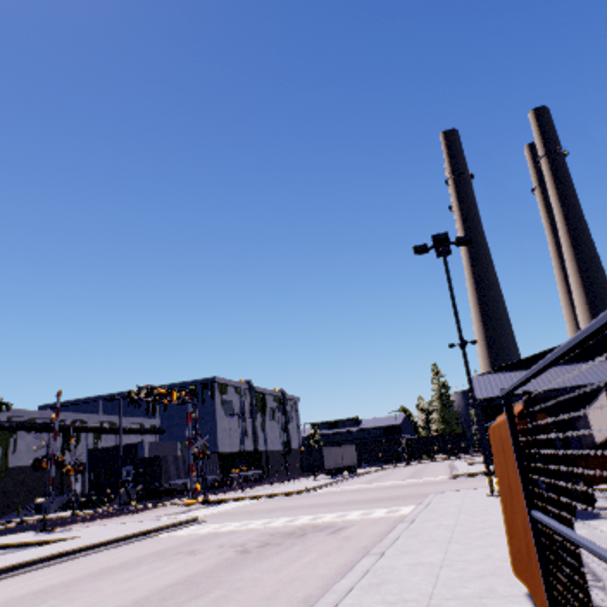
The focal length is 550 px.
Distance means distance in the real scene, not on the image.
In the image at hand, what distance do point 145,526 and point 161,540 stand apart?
437cm

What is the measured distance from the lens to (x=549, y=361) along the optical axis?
2064 millimetres

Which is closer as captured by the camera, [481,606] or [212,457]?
[481,606]

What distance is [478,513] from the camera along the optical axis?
53.0ft

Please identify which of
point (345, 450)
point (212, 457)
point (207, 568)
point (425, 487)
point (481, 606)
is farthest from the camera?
point (345, 450)

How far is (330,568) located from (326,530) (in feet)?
22.6

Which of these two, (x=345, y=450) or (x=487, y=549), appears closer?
(x=487, y=549)

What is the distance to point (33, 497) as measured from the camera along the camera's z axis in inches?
2422

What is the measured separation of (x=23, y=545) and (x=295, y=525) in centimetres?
1277

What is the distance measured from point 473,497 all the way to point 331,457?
47029 mm

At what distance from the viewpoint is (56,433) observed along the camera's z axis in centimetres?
3224

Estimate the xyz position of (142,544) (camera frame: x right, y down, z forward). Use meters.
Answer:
(-5.95, 8.81, 21.17)

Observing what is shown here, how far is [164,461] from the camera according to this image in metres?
54.4

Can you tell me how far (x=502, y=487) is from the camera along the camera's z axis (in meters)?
7.05

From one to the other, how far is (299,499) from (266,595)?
27968 millimetres

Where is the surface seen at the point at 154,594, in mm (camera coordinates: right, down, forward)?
(-2987, 5783, 11563)

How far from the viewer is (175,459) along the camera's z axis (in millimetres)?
56285

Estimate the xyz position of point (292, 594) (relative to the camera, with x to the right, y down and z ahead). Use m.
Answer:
(-0.19, 5.06, 10.09)

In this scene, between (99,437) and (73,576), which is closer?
(73,576)

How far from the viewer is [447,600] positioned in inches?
290

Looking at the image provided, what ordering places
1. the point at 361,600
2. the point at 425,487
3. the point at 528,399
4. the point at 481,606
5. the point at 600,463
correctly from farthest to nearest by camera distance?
the point at 425,487, the point at 600,463, the point at 361,600, the point at 481,606, the point at 528,399

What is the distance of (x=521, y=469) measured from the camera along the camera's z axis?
3210 millimetres

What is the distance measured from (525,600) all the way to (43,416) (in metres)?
65.3
